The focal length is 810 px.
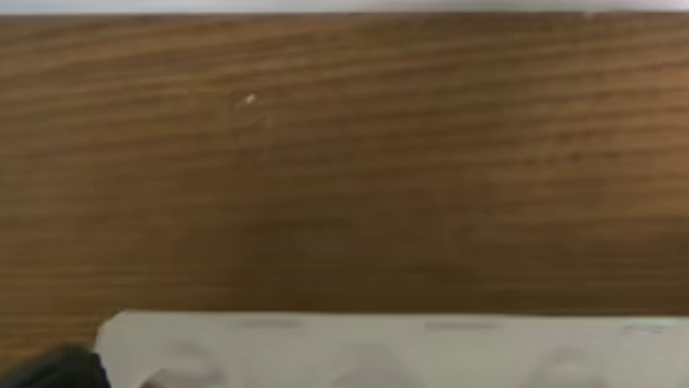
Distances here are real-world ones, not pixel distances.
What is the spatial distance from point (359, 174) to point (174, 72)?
80 millimetres

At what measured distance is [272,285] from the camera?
0.248 meters

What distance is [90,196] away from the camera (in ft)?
0.907

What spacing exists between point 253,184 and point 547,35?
11.1 centimetres

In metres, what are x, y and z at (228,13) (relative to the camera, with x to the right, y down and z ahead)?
(-0.041, -0.066, 0.305)

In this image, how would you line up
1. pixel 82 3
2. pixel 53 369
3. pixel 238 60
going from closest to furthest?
pixel 53 369
pixel 238 60
pixel 82 3

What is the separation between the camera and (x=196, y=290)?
0.252 m

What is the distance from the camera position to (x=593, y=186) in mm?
242

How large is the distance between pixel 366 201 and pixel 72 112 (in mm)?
110

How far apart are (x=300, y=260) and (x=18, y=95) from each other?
12.4 cm

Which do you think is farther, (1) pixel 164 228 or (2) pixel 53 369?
(1) pixel 164 228

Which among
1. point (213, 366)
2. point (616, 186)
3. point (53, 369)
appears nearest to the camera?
point (53, 369)

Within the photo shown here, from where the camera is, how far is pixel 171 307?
251mm

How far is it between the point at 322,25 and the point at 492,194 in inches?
3.67

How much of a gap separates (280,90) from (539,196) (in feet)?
0.318

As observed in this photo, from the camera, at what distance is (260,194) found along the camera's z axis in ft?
0.867

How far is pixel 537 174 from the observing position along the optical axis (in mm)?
248

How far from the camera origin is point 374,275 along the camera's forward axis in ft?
0.796

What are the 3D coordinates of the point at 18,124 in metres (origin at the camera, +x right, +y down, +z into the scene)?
(-0.107, -0.024, 0.297)

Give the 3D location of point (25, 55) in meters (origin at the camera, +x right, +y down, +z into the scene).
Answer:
(-0.111, -0.050, 0.313)

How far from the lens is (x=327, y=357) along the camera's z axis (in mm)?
139

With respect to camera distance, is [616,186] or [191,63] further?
[191,63]

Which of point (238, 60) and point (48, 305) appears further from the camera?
point (238, 60)
